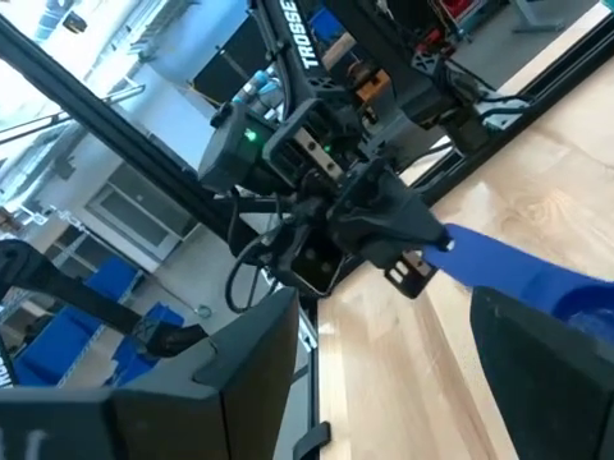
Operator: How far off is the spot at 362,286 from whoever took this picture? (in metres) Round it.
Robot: 0.60 metres
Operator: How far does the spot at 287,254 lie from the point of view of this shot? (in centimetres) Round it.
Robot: 31 centimetres
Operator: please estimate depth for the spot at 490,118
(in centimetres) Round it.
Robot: 58 centimetres
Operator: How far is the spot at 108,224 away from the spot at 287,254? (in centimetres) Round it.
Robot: 528 centimetres
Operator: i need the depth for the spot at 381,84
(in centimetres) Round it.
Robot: 371 centimetres
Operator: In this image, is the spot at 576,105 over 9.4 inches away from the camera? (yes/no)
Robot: Yes
